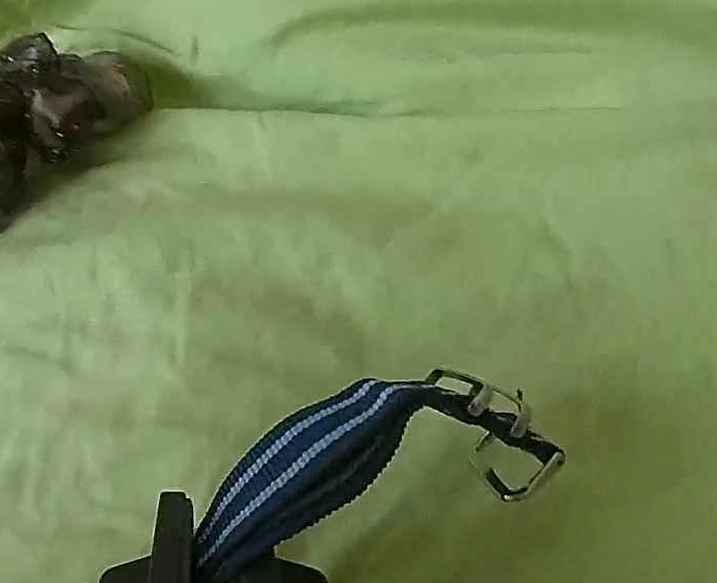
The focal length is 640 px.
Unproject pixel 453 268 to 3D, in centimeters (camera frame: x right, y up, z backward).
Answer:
(2.7, 0.7, -17.7)

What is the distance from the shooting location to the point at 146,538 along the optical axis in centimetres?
14.4

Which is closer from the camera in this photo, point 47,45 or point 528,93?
point 528,93

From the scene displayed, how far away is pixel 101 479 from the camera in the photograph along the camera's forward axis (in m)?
0.157

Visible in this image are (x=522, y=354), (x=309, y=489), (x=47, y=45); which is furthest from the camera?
(x=47, y=45)

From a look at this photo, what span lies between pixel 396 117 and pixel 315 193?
0.040 m

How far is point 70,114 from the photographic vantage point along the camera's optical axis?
235mm

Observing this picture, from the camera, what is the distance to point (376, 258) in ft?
0.608

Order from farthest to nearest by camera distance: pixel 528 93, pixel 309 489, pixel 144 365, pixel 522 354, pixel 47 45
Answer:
pixel 47 45 > pixel 528 93 > pixel 144 365 > pixel 522 354 > pixel 309 489

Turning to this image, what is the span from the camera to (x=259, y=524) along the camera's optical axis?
0.096m

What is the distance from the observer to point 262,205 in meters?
0.209

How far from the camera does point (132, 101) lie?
0.829 feet

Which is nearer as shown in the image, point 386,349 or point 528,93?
point 386,349

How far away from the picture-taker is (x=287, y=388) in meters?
0.165

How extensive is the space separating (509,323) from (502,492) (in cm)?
4.7

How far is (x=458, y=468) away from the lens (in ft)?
0.462

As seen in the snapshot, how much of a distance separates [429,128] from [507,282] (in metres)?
0.064

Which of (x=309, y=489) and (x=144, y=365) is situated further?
(x=144, y=365)

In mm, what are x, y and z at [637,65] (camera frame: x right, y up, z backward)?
(99, 76, -193)

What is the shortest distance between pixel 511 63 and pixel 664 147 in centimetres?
6.1

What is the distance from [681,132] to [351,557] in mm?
155

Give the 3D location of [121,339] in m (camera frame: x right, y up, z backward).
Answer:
(-0.073, -0.015, -0.187)

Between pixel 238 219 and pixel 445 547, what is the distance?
0.126m
